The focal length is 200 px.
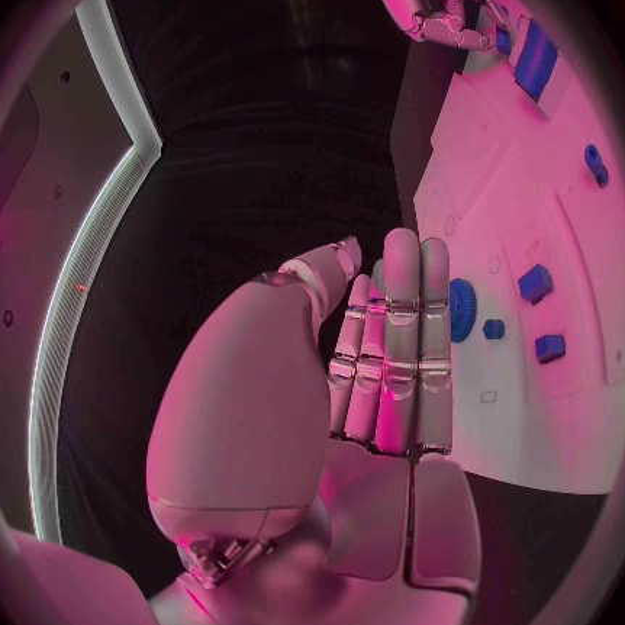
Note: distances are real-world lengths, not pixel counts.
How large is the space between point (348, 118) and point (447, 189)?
905mm

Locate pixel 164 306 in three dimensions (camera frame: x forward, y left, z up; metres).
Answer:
(0.678, 0.620, 0.025)

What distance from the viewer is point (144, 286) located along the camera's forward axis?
70.3cm

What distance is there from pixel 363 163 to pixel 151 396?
4.087ft

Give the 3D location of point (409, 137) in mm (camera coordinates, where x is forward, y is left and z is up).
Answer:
(369, -237, 340)

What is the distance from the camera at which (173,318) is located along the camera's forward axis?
667 mm

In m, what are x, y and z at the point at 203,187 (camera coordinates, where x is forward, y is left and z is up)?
(0.823, 0.543, 0.512)

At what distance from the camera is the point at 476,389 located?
0.480 ft

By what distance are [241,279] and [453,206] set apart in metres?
0.666

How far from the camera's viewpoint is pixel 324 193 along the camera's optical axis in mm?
781

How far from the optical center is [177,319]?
66.5cm

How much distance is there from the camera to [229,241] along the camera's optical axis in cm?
73.9

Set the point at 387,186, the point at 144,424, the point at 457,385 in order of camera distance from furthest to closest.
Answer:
the point at 387,186
the point at 144,424
the point at 457,385

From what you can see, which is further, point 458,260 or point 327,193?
point 327,193

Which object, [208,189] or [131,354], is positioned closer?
[131,354]

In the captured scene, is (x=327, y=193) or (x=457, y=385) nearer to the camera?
(x=457, y=385)

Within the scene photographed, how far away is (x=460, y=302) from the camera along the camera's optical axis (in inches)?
6.95

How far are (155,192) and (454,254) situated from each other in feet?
4.547

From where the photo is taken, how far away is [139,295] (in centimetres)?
69.3

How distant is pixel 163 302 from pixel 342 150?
39.56 inches

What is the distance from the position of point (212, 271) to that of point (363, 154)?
2.710ft

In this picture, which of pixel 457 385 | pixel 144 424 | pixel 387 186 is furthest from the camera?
pixel 387 186

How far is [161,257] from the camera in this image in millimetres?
738
